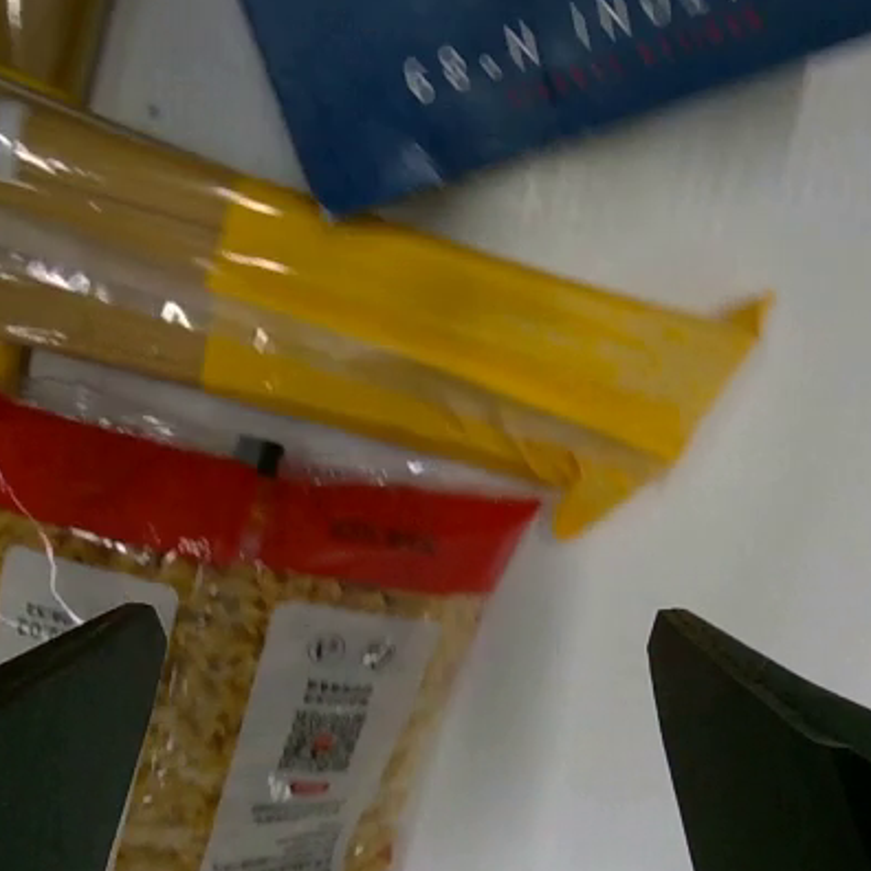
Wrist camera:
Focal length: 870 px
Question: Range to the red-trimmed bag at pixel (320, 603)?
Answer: ~9.6 in.

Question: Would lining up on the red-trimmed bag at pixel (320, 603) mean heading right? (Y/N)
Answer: N.

